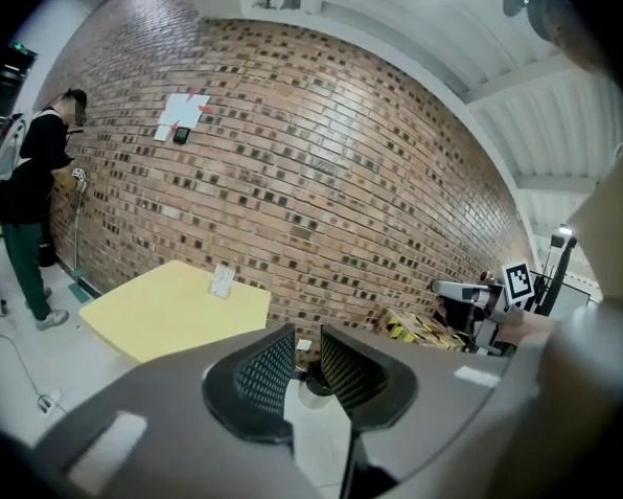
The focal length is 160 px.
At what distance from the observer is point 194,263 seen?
2.536 feet

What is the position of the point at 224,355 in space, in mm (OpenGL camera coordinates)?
(-42, -51, -61)

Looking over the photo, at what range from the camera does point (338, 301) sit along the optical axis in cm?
96.7

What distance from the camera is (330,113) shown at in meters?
0.70

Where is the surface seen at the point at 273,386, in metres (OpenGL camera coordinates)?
(-0.023, -0.086, -0.078)

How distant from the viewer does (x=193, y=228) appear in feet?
2.40

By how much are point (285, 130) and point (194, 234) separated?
0.74 m

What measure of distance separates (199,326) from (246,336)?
1.740ft

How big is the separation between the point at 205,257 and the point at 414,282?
54.73 inches

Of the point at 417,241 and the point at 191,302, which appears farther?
the point at 417,241

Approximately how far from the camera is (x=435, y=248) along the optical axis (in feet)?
3.30

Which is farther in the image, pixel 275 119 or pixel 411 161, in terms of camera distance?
pixel 411 161

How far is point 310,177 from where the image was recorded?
2.536ft

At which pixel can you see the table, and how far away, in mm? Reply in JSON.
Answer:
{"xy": [168, 313], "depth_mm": 410}

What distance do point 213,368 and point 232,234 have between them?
0.83 metres

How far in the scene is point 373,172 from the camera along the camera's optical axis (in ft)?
2.67

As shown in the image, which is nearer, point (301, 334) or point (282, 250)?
point (282, 250)

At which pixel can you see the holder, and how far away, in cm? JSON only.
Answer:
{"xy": [222, 281], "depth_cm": 64.2}

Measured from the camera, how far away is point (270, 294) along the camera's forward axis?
33.47 inches
